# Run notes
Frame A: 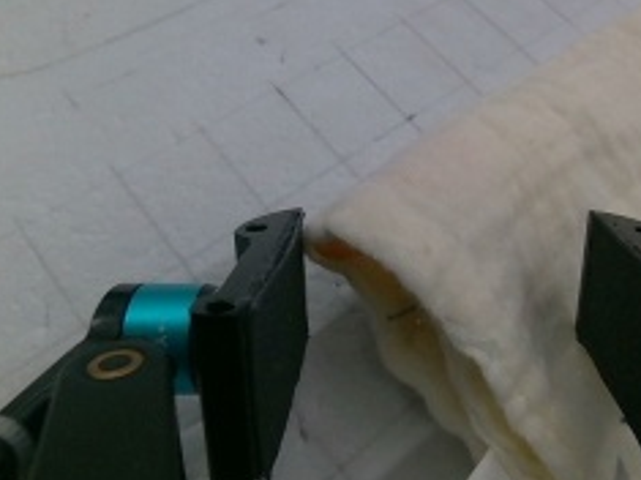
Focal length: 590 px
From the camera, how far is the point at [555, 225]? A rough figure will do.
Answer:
4 in
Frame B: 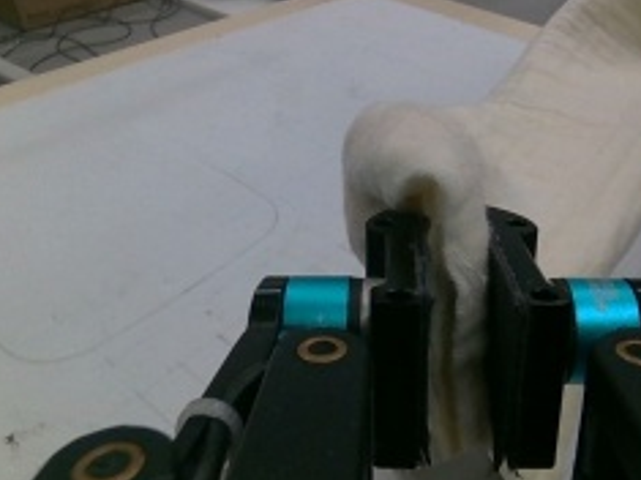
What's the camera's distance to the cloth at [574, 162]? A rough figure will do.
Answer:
8 in
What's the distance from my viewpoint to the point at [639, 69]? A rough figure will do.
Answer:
10 in
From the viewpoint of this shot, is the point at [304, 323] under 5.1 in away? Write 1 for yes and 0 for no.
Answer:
1
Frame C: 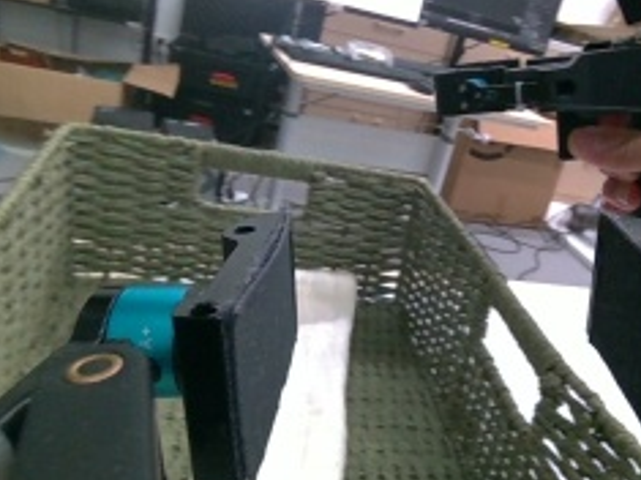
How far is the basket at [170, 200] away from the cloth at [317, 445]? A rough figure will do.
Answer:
8 in
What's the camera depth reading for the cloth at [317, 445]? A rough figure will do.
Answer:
13 in
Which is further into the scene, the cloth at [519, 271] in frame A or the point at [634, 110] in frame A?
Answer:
the point at [634, 110] in frame A
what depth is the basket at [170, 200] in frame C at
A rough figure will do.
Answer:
17 in
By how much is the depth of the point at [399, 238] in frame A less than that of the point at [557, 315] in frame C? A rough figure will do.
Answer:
19 in
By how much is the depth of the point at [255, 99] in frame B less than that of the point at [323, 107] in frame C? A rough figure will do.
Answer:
87 in
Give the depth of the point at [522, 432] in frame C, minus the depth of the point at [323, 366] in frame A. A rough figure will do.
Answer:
7 in
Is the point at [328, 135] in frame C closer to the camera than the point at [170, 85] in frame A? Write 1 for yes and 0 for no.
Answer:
0
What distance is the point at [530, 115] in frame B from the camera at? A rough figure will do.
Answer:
8 in
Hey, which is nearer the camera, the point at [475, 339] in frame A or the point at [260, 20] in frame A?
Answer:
the point at [475, 339] in frame A
